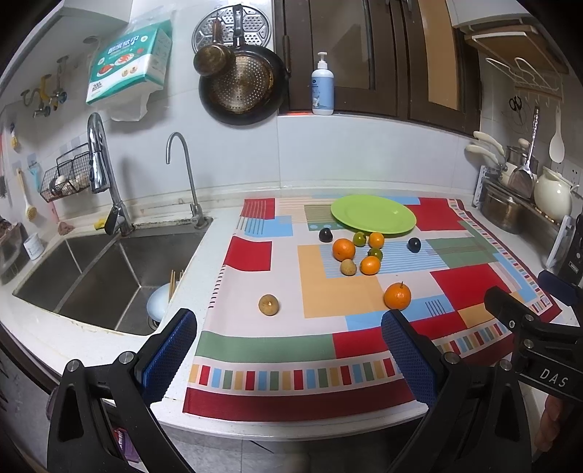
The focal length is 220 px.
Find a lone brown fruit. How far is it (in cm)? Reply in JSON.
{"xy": [269, 304], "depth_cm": 28.7}
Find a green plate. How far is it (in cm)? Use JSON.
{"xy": [372, 218], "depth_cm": 52.6}
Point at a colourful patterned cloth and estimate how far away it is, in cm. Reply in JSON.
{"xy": [328, 364], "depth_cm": 23.1}
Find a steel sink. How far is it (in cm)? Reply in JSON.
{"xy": [102, 269], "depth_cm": 47.4}
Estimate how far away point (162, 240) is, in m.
0.55
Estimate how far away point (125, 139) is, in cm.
49.7
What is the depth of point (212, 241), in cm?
47.2
